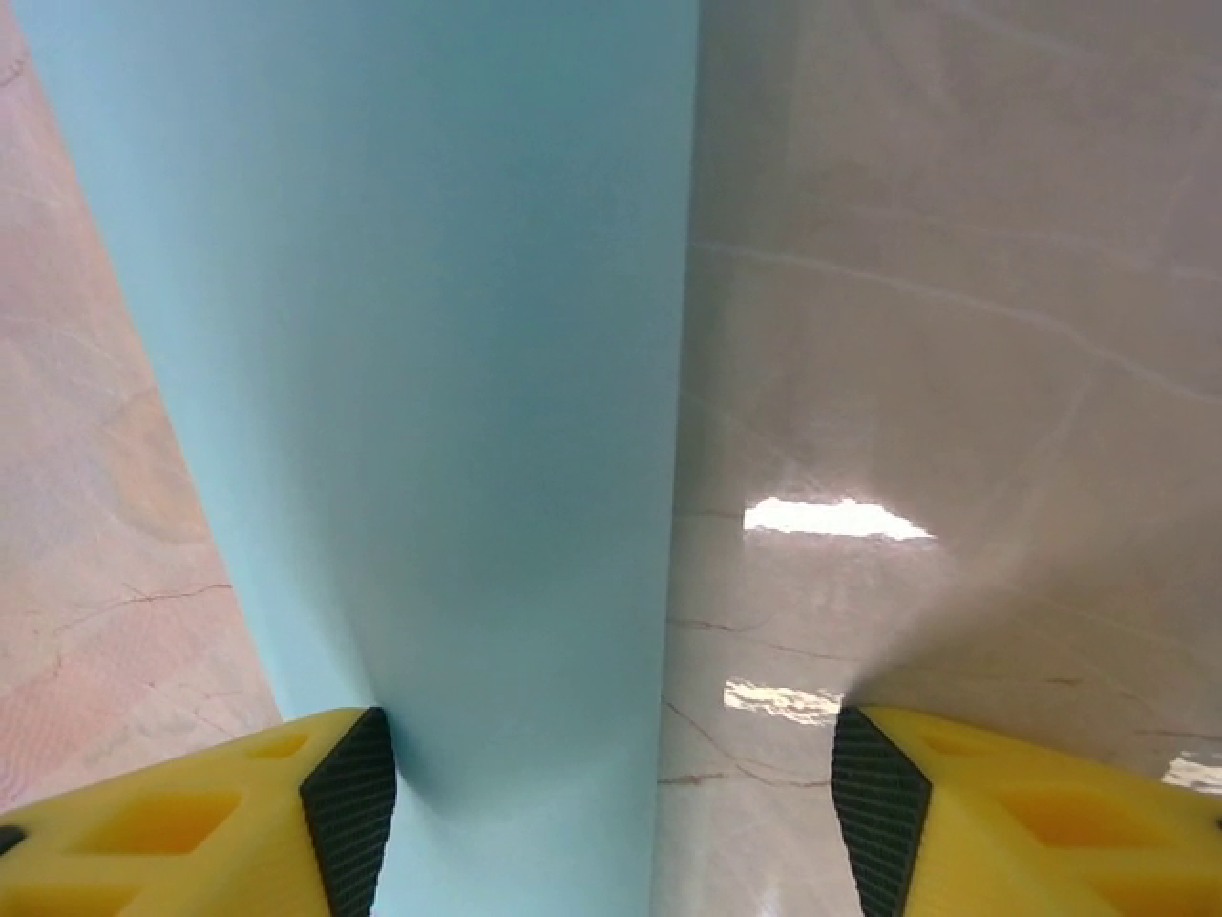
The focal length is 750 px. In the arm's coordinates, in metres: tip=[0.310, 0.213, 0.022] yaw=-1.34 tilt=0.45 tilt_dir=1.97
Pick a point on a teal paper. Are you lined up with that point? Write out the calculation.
Teal paper: at (392, 220)
Spot straight below the gripper: (645, 687)
Error right in the image ~ -0.028 m
Error up in the image ~ 0.060 m
Image right, in the arm's axes = (cos(yaw), sin(yaw)) = (cos(-1.34), sin(-1.34)) = (0.229, -0.973)
Image up, in the arm's axes = (-sin(yaw), cos(yaw)) = (0.973, 0.229)
Move = error right * image right + error up * image up = -0.028 * (0.229, -0.973) + 0.060 * (0.973, 0.229) = (0.052, 0.041) m
Goal = tip + move = (0.310, 0.213) + (0.052, 0.041) = (0.362, 0.254) m
Length of the move = sqrt(0.052**2 + 0.041**2) = 0.066 m
Lined up (within 0.02 m)? 0.066 >= 0.02, so no
